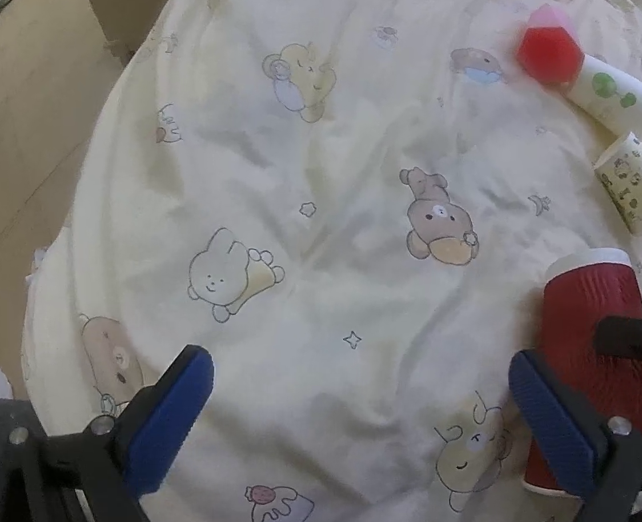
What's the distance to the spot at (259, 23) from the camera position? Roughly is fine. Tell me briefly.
The camera is 20 cm from the spot at (259, 23).
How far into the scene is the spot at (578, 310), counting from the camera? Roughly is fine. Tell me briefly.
Maybe 14 cm.
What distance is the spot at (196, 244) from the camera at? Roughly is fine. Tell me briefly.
Roughly 16 cm from the viewpoint.
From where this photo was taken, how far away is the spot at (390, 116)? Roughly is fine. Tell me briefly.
Its depth is about 22 cm.
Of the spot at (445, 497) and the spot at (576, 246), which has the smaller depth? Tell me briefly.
The spot at (445, 497), it seems.
